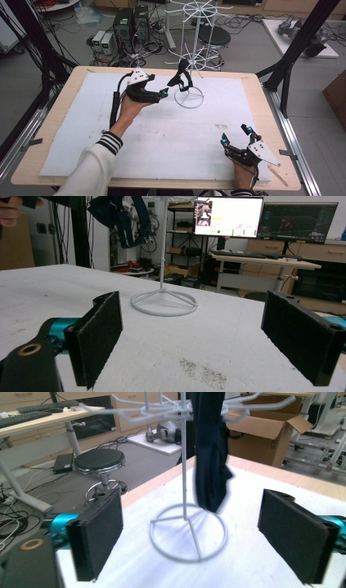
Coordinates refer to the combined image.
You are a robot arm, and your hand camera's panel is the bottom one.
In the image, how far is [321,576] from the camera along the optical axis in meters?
0.064

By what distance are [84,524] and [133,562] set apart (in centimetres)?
23.0

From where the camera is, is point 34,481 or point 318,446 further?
point 318,446

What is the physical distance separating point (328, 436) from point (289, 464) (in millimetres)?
1221

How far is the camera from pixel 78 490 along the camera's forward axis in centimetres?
161.3

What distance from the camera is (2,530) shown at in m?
1.221

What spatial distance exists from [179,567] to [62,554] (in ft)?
0.622

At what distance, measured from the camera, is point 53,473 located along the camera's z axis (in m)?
1.898

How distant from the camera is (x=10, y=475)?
4.358ft

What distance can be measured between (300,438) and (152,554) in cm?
305.9

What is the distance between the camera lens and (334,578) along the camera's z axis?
0.784 ft

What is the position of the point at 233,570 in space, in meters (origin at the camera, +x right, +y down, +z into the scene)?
(0.087, 0.115, 0.253)

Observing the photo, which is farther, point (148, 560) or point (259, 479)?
point (259, 479)

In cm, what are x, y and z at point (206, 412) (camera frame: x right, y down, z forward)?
(2.5, -5.9, 13.6)

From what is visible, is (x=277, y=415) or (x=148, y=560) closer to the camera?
(x=148, y=560)

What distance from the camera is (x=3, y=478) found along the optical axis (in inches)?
67.18

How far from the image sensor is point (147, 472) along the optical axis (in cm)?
186.4
